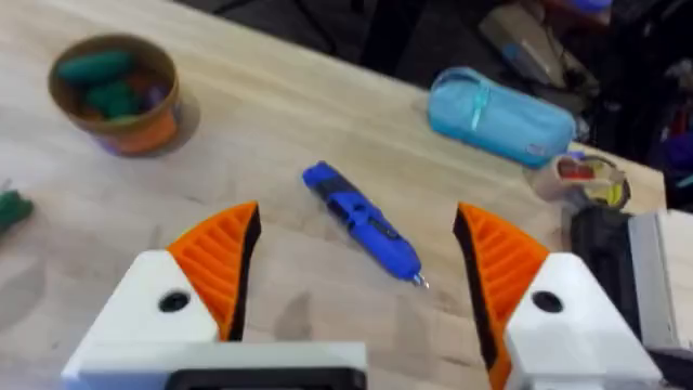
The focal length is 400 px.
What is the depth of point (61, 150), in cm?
52.2
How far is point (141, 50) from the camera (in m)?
0.512
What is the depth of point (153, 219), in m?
0.511
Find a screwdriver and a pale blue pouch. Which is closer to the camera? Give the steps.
Screwdriver: at (363, 223), depth ≈ 50.6 cm
Pale blue pouch: at (498, 117), depth ≈ 60.7 cm
Compare the depths: 50.6 < 60.7
Closer: screwdriver
